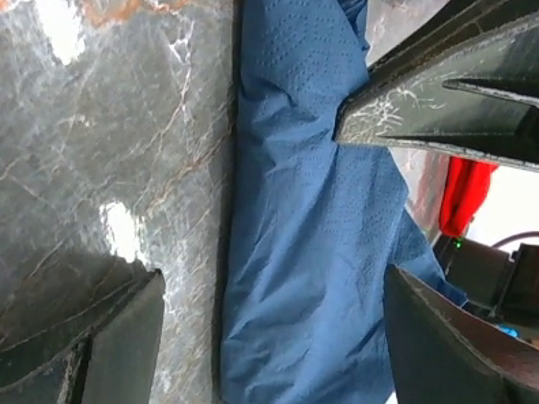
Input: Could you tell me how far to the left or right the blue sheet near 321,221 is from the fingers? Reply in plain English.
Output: Estimate: 1.7 cm right.
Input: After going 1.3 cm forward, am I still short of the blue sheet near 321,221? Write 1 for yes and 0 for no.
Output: 1
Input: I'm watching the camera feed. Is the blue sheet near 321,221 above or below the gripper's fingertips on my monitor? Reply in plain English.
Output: The blue sheet near 321,221 appears above the gripper's fingertips in the picture.
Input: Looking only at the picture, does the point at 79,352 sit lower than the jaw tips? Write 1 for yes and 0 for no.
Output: 1.
